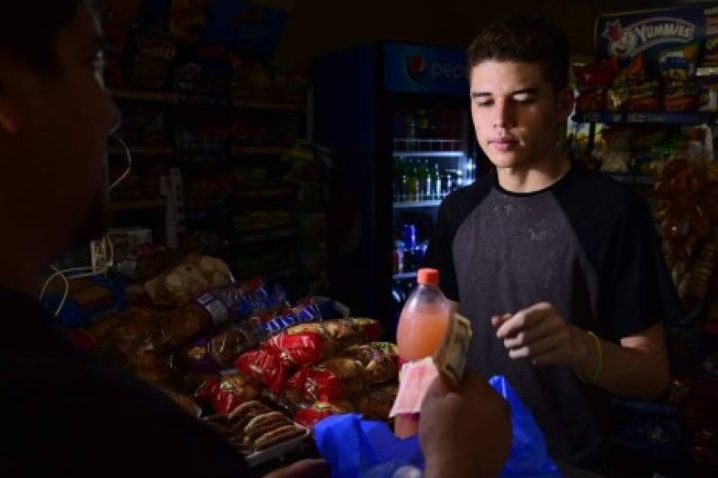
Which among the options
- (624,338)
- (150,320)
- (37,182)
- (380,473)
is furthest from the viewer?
(150,320)

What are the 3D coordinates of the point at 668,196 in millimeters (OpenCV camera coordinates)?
(1910, -260, 3882)

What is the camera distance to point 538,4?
8141 millimetres

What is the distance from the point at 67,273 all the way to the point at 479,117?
1.48 meters

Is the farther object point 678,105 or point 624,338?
point 678,105

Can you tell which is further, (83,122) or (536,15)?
(536,15)

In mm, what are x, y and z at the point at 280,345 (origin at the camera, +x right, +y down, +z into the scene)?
(-240, 326, 1968)

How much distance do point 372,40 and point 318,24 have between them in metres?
0.69

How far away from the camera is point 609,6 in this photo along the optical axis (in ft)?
28.9

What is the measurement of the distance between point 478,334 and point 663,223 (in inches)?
97.1

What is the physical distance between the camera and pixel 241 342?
6.78ft

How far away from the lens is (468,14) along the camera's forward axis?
7300mm

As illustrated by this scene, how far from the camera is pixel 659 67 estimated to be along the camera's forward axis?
13.7ft

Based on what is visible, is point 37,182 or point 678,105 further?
point 678,105

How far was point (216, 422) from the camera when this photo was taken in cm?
172

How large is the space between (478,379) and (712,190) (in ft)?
11.6

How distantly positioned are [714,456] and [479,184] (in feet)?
9.61

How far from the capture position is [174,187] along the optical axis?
12.8 ft

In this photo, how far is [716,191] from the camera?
3.79 meters

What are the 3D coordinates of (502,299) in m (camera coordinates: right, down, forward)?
(0.44, 0.19, 1.94)

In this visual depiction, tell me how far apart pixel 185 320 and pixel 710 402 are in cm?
341

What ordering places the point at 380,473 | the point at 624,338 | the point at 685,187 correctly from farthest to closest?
the point at 685,187
the point at 624,338
the point at 380,473

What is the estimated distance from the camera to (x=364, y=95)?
4797mm
